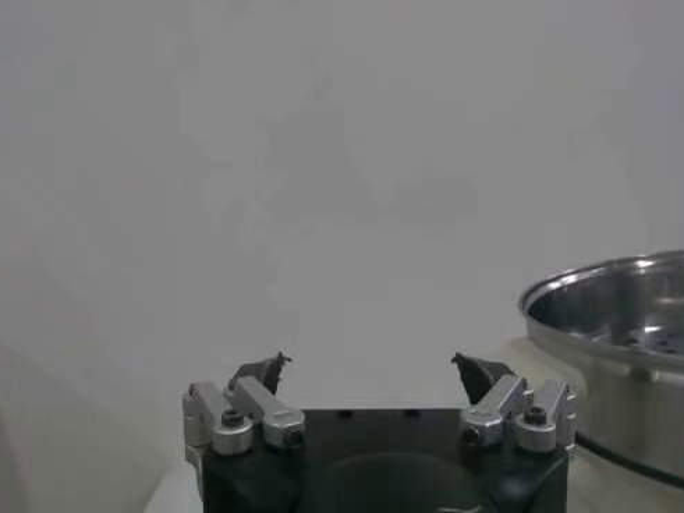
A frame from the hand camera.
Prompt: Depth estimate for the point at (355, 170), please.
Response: It's roughly 61.5 centimeters from the lens.

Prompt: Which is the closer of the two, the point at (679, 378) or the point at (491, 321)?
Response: The point at (679, 378) sits closer.

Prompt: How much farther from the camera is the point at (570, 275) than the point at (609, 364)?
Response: Something like 15.9 centimeters.

